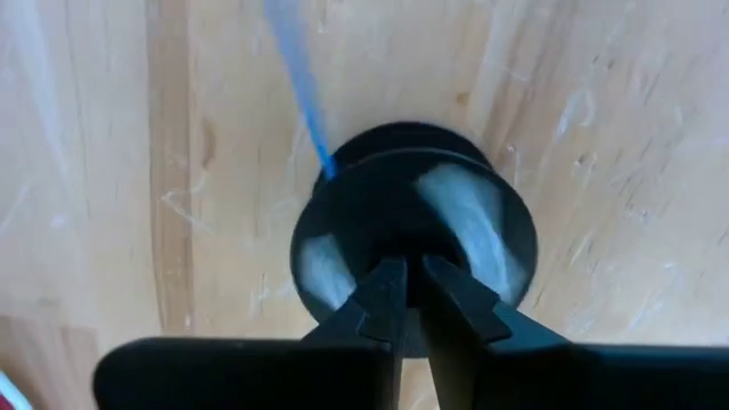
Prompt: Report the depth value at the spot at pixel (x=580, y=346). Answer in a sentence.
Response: It's 3.5cm away.

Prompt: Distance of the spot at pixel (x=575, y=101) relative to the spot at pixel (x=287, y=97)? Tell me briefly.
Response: Straight line: 9.0cm.

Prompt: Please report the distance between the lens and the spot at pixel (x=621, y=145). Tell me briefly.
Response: Approximately 11.8cm.

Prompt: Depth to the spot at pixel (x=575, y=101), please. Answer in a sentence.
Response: It's about 11.4cm away.

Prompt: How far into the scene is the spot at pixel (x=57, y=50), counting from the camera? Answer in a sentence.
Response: I'd say 11.2cm.

